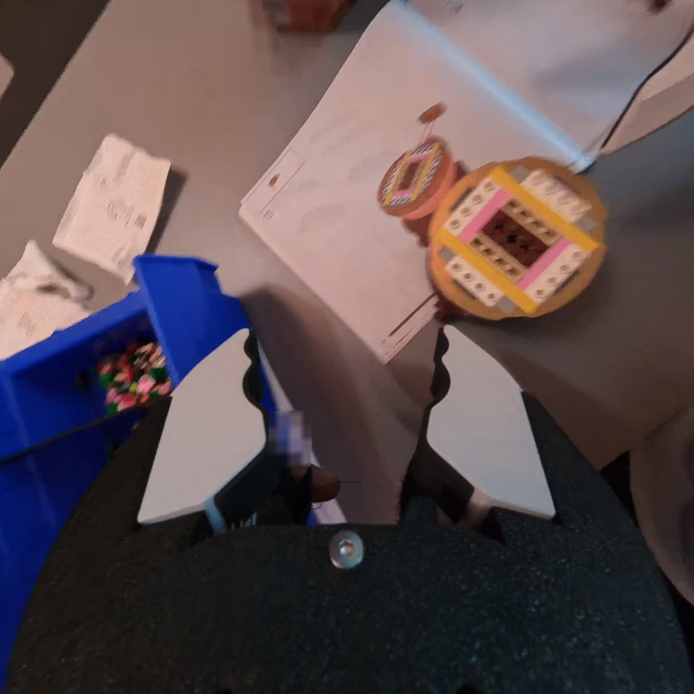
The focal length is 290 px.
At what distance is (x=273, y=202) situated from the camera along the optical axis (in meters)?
0.241

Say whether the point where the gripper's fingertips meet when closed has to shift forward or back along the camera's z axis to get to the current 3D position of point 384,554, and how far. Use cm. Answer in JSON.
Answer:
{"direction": "back", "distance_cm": 9.5}

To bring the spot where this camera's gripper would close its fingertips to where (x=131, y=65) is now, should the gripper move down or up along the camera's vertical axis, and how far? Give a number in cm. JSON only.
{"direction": "up", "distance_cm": 24.5}

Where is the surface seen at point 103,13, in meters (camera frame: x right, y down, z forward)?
(-0.222, -0.305, 0.266)

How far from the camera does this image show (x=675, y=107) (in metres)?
0.109

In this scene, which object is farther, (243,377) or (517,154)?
(517,154)

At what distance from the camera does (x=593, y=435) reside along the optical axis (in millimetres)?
201

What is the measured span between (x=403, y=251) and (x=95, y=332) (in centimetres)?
23.6

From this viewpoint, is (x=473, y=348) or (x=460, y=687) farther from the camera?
(x=473, y=348)

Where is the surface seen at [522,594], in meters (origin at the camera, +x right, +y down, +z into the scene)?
(0.027, 0.038, 0.044)

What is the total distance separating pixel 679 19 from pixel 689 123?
0.065 meters

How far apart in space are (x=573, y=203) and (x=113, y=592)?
0.690 feet

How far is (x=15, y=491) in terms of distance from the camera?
0.218 m

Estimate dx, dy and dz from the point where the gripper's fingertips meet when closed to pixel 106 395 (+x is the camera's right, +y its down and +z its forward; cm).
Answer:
(-22.8, 5.5, 13.2)

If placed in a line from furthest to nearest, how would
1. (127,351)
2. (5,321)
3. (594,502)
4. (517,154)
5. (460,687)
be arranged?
(5,321)
(127,351)
(517,154)
(594,502)
(460,687)

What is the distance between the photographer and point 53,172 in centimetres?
28.3

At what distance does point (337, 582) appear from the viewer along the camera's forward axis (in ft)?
0.150

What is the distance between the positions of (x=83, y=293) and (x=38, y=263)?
0.053m

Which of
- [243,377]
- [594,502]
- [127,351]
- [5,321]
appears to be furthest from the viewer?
[5,321]

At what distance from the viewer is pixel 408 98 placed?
0.210m

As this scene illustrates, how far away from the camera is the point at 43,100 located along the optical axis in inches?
11.14

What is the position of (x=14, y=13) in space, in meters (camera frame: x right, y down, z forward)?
(-0.327, -0.327, 0.286)

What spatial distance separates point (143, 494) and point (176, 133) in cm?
31.2

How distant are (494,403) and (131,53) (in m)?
0.408

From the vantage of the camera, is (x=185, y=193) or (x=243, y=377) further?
(x=185, y=193)

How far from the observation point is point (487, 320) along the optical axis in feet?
0.696

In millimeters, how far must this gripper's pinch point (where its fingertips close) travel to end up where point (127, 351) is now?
225
